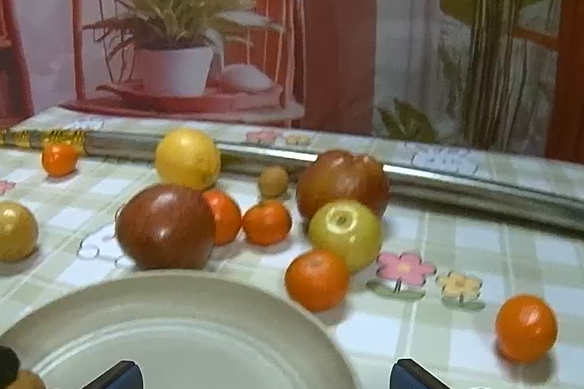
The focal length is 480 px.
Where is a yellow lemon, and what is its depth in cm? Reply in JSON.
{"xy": [187, 159], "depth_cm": 39.1}
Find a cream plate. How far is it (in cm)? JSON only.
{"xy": [341, 365], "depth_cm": 21.5}
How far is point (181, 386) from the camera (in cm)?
23.4
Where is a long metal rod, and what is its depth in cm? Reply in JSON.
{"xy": [483, 191], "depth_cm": 36.1}
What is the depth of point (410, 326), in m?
0.27
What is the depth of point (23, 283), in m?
0.32
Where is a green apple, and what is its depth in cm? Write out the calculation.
Pixel: (345, 225)
Edges: (316, 211), (378, 253)
Apparent size = sqrt((378 - 316)^2 + (253 - 211)^2) = 75 px
True size ≈ 4.7 cm
Distance from the camera = focal length * true size / apparent size = 480 * 4.7 / 75 = 30.1 cm
